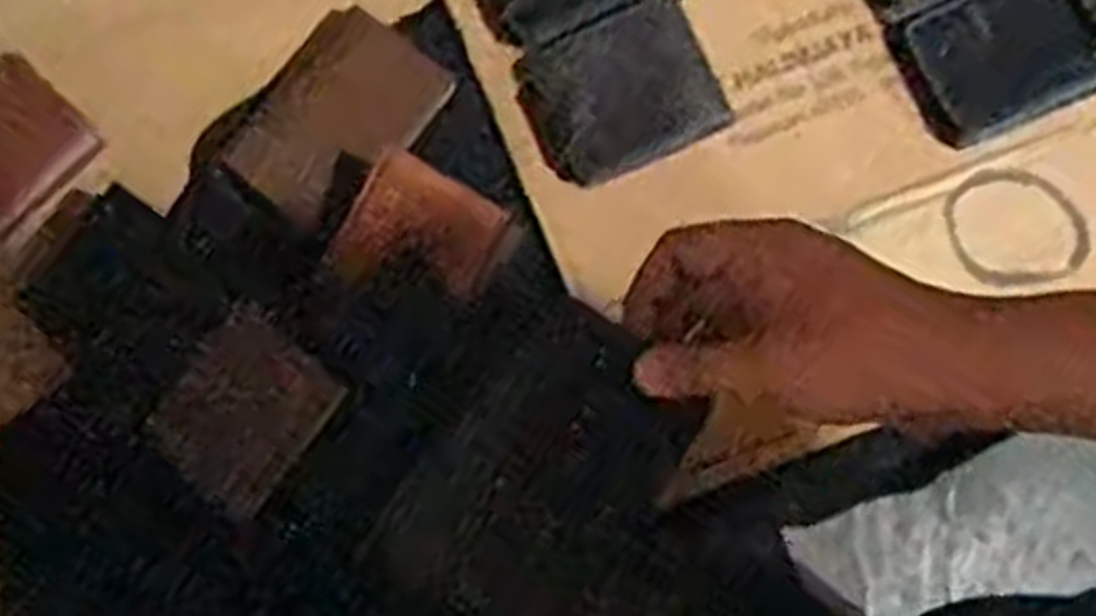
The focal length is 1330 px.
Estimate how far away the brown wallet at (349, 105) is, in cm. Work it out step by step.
Edges: (405, 35), (270, 202)
Physical size ~ 14.0 cm
Apparent size = sqrt((405 - 270)**2 + (202 - 35)**2) = 215 px
Distance = focal length * physical size / apparent size = 1330 * 14.0 / 215 = 86.6 cm
